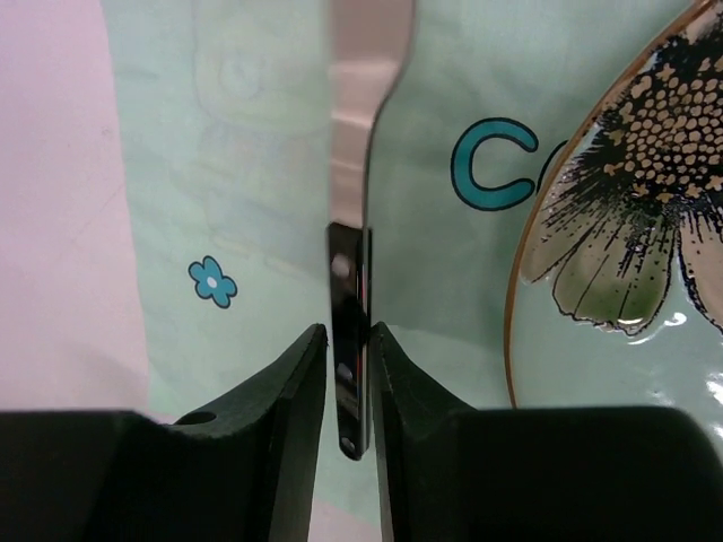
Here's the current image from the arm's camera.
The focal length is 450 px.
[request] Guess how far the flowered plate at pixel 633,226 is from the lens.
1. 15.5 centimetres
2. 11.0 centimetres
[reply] 2
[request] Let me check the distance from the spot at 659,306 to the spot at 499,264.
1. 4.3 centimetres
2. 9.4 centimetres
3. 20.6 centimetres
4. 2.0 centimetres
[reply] 1
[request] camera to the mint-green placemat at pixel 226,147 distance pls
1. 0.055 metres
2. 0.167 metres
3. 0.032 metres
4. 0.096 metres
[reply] 2
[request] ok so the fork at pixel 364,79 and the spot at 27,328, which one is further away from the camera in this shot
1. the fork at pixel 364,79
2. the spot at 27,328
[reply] 2
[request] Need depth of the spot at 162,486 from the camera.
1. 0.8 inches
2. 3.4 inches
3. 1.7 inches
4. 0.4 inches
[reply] 3
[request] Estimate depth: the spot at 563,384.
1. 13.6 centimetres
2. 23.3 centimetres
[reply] 1
